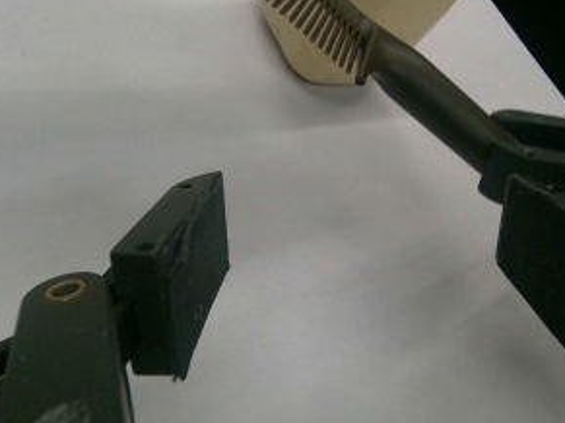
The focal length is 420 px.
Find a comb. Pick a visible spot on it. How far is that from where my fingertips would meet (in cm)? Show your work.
Where the fingertips would meet: at (358, 203), depth ≈ 11.2 cm
Comb: at (358, 45), depth ≈ 13.9 cm
Forward = object depth - fingertip depth = 13.9 - 11.2 = 2.7 cm
Right of the fingertips ≈ 0.3 cm
Down from the fingertips ≈ -5.2 cm
Straight-line distance = √(forward² + right² + down²) = √(2.7² + 0.3² + (-5.2)²) = 5.9 cm
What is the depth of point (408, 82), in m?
0.145
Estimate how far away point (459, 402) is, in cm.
21.1
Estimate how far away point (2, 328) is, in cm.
13.3
